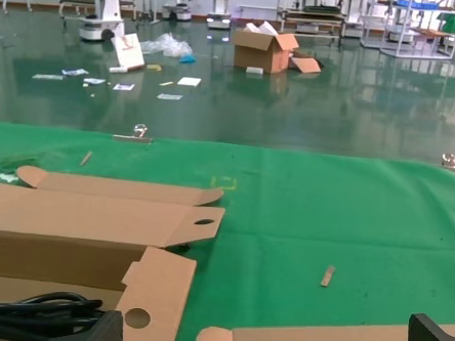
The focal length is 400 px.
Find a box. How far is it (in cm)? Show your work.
Position in the image: (258, 50)
Opposite edges: (235, 50), (289, 54)
Apparent size = √((289 − 235)² + (54 − 50)²) = 54 px
True size ≈ 57.0 cm
Distance from the camera = focal length × true size ÷ apparent size = 400 × 57.0 ÷ 54 = 422.2 cm
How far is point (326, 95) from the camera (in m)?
3.640
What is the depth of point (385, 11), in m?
5.505
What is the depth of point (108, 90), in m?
3.386
